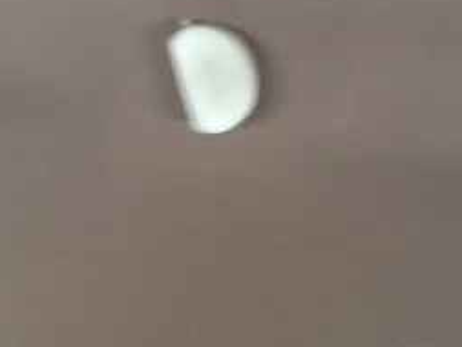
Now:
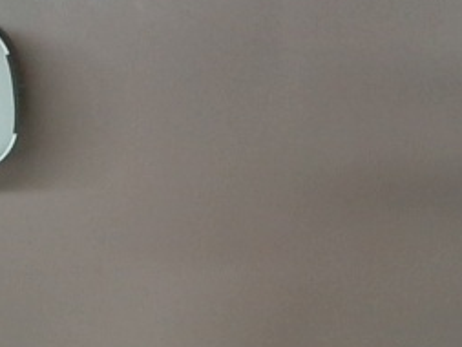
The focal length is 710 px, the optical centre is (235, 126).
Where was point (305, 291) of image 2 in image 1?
out of view
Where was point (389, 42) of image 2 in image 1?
[256, 176]
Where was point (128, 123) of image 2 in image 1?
out of view
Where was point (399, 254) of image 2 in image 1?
out of view
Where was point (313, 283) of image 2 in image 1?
out of view
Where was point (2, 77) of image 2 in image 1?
out of view
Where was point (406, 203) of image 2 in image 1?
out of view
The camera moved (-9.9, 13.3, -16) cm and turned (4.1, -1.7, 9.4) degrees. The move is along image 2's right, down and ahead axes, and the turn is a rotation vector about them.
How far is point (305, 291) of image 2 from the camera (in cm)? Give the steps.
Same point in image 1: out of view, so can't triangulate
Depth by eye ≈ 66.2 cm
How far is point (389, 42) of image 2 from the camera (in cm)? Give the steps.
Same point in image 1: (256, 176)
Lens distortion: small
Corrected for the turn = (256, 176) rotated by (-4.1, 1.7, -9.4) degrees = (289, 221)
Parallax in y = 221 - 42 = 179 px
Pixels from centre = 221 - 126 = 95 px
Depth = (focal length · move down - pixels from centre · move ahead) / parallax = (710 · 13.3 - 95 · (-16)) / 179 = (9443 - (-1520)) / 179 = 10963 / 179 = 61.2 cm
